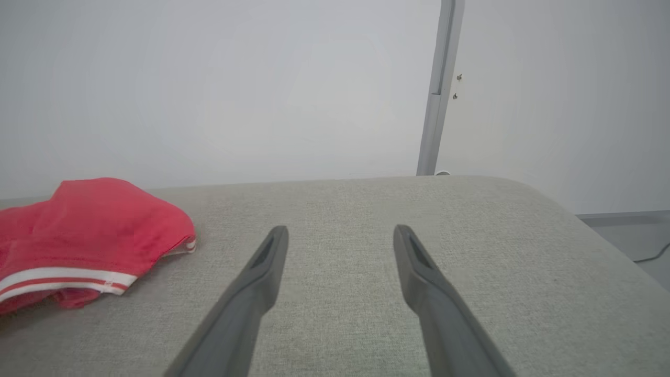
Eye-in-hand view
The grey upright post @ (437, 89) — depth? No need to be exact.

From where the picture was taken, the grey upright post @ (437, 89) is about 55 centimeters away.

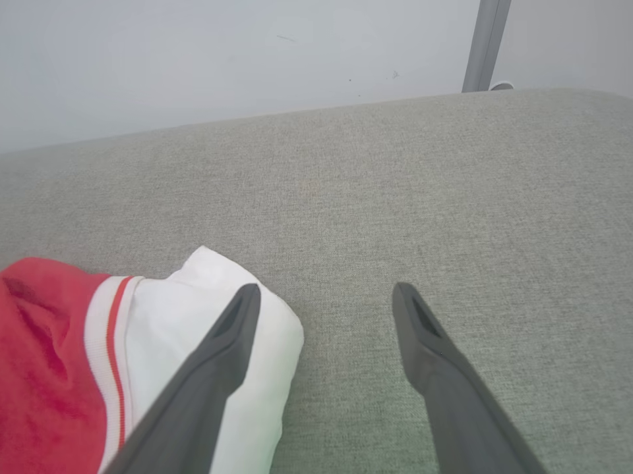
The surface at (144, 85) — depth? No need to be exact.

From where the picture was taken, the surface at (144, 85) is about 46 centimeters away.

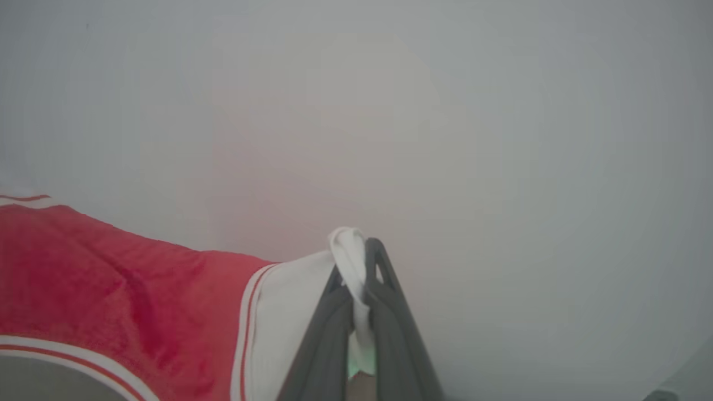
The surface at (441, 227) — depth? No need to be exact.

From where the picture was taken, the surface at (441, 227) is about 32 centimeters away.

